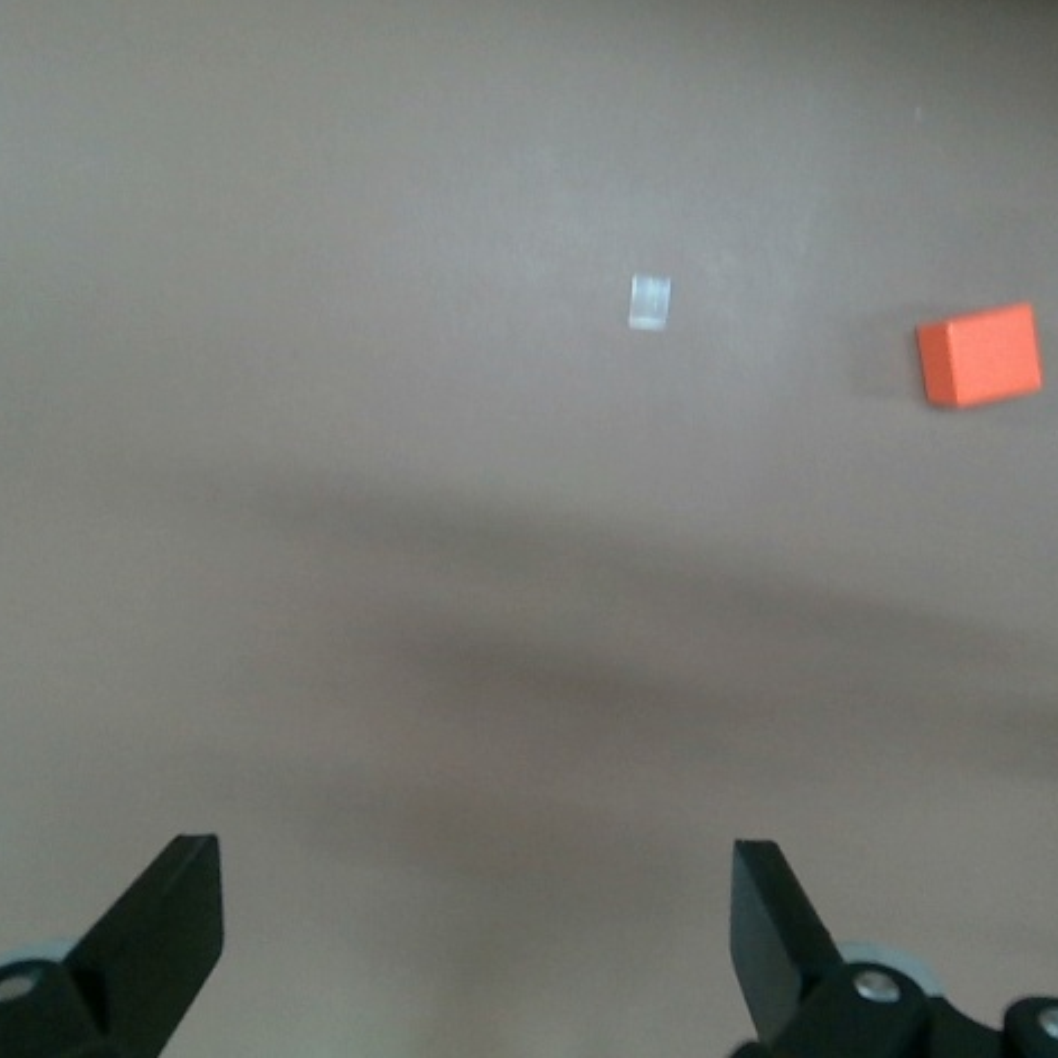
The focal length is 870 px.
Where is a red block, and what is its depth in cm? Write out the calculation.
Location: (978, 357)
Opposite edges: (972, 315), (989, 399)
Apparent size = √((989 − 972)² + (399 − 315)²) = 86 px
True size ≈ 5.0 cm
Distance = focal length × true size / apparent size = 870 × 5.0 / 86 = 50.6 cm
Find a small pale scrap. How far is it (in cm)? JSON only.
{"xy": [648, 290], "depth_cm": 55.0}
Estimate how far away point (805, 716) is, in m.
0.600
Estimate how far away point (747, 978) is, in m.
0.136
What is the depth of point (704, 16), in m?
0.517
